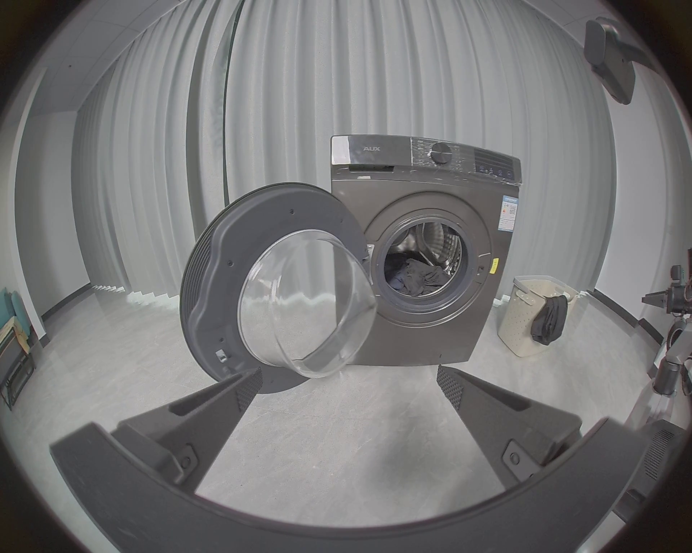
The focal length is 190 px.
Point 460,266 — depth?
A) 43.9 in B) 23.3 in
B

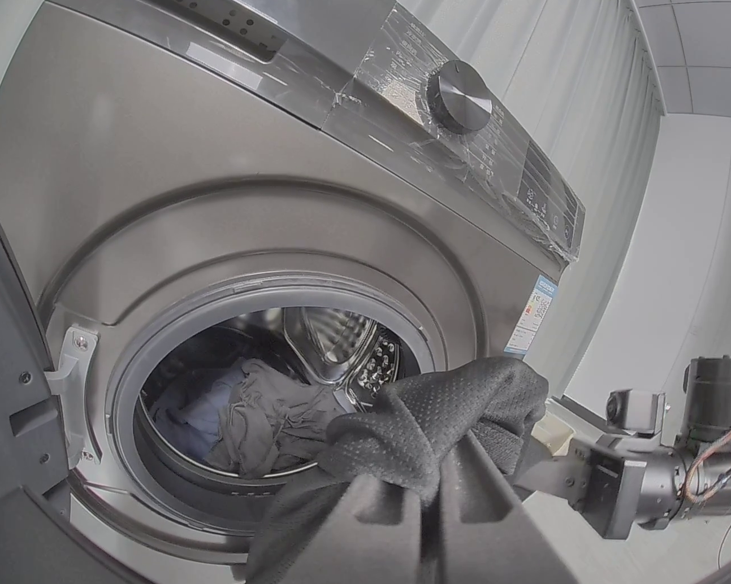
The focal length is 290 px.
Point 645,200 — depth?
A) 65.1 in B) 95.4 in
A

